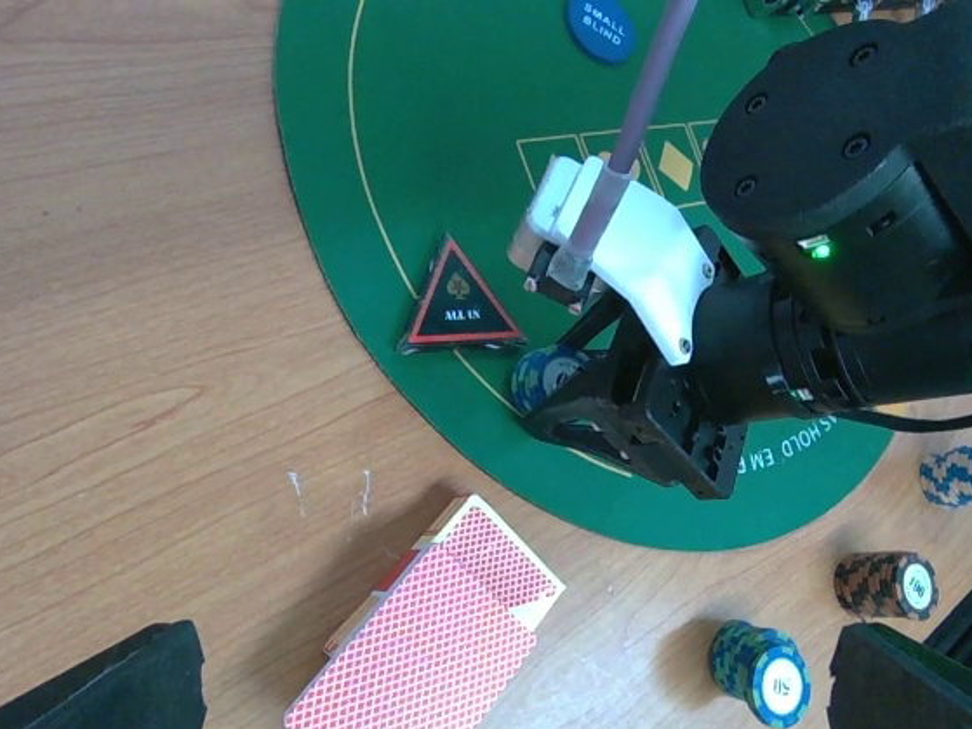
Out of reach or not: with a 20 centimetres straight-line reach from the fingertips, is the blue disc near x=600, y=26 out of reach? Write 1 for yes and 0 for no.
1
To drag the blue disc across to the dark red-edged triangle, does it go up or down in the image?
down
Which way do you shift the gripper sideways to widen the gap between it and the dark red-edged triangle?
right
